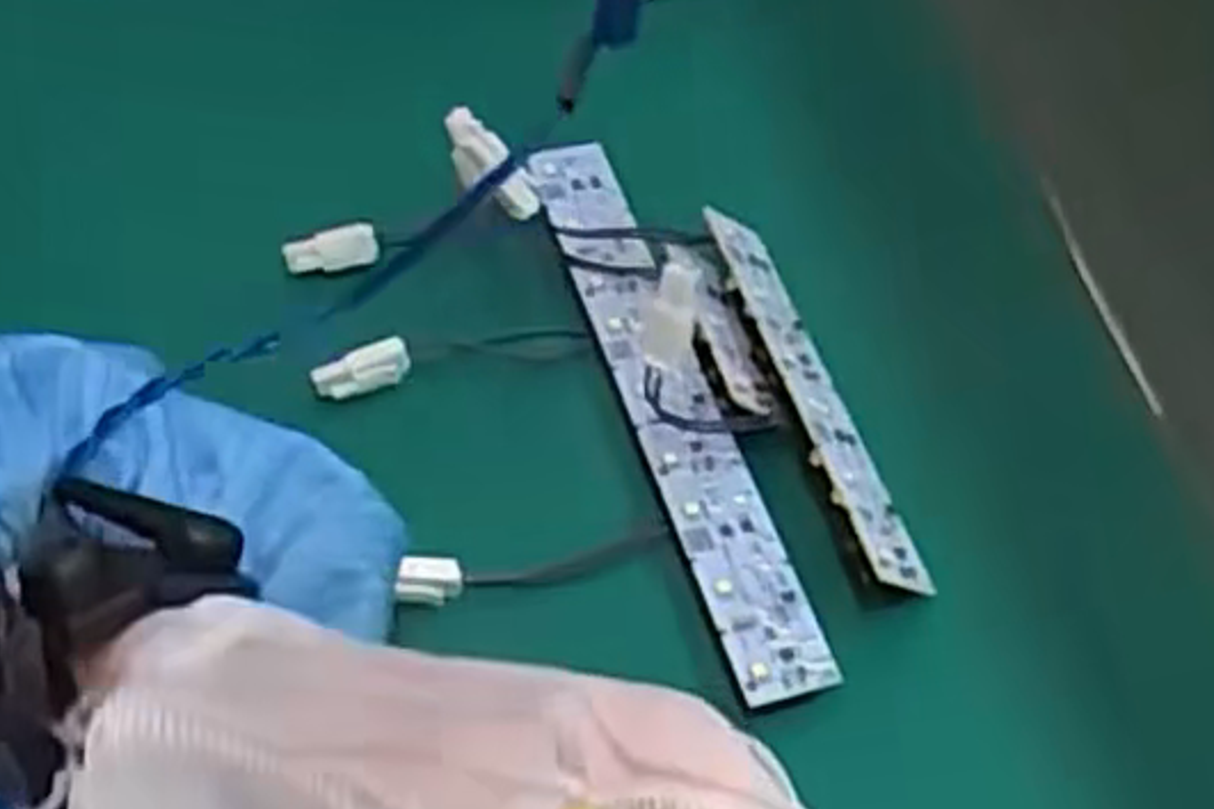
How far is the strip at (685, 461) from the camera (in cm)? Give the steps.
Opposite edges: (556, 147), (799, 701)
Physical size ~ 16.4 cm
Apparent size = sqrt((799 - 556)**2 + (701 - 147)**2) = 605 px
Focal length ~ 1470 px
Depth = focal length * physical size / apparent size = 1470 * 16.4 / 605 = 39.8 cm
